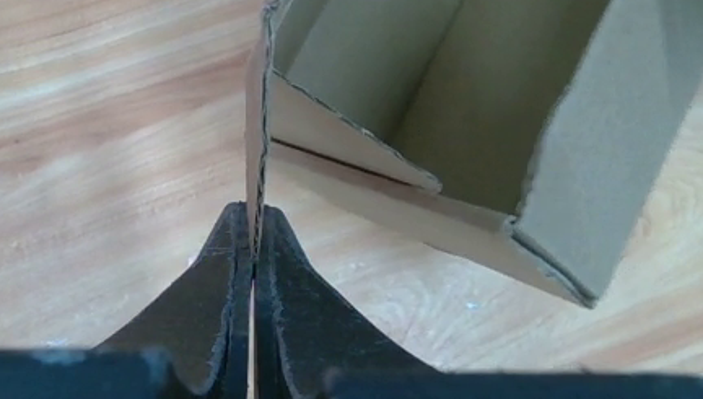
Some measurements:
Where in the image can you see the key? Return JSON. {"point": null}
how far away is the paper box at (438, 17) from the camera in this shot
Use inches. Return JSON. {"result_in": 9.5}
Is pixel (316, 256) further back in the scene than pixel (358, 342)? Return JSON. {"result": true}
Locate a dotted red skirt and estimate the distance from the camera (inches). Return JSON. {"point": null, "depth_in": null}
